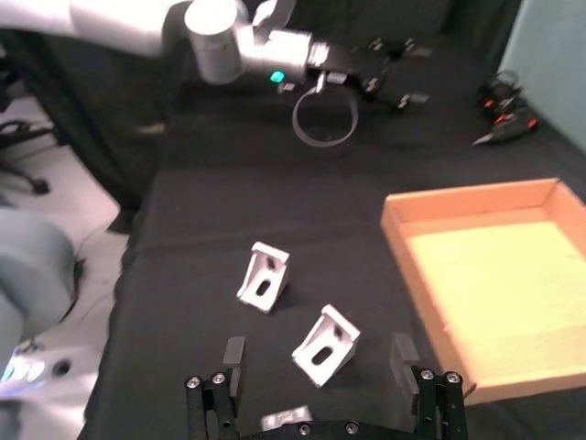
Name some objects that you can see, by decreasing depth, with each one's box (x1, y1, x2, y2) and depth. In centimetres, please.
orange cardboard box: [382, 179, 586, 404]; 35.8 cm
silver metal bracket: [237, 242, 289, 314]; 34.8 cm
silver metal bracket: [292, 304, 361, 388]; 30.3 cm
silver metal bracket: [261, 405, 312, 432]; 26.9 cm

